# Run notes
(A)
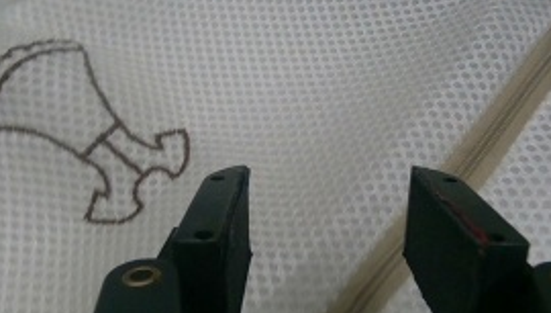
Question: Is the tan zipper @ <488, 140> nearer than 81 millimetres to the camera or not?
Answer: No

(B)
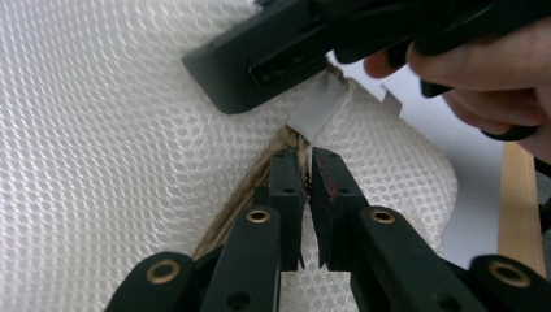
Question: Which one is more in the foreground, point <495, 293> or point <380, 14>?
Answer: Point <495, 293>

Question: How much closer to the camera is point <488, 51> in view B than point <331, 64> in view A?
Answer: 115 millimetres

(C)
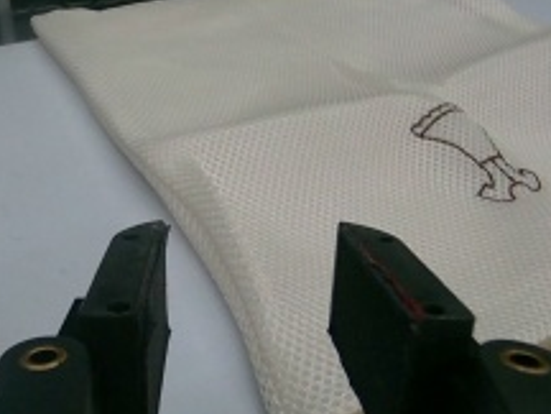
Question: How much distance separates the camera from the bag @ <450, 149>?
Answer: 342 millimetres

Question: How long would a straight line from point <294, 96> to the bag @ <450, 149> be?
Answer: 101 millimetres

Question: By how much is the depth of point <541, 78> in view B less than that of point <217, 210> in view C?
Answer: 171 millimetres

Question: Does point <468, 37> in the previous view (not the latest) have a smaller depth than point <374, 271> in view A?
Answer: Yes

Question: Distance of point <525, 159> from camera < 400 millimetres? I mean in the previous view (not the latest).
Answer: Yes

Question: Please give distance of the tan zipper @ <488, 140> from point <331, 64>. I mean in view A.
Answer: 73 millimetres

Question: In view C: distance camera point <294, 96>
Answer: 368 millimetres

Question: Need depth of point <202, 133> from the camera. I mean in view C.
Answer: 297 millimetres

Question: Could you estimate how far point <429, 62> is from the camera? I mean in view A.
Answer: 183 millimetres

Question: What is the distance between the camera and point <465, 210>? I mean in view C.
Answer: 309 millimetres

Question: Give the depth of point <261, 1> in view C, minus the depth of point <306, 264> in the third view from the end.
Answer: 330 millimetres

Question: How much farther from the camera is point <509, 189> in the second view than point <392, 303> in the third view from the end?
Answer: 58 millimetres

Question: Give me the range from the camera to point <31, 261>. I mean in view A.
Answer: 153 millimetres

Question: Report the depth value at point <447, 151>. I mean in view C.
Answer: 341 millimetres

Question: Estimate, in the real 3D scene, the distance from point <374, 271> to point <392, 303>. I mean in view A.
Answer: 12 millimetres

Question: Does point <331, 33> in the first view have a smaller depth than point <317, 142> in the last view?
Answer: Yes

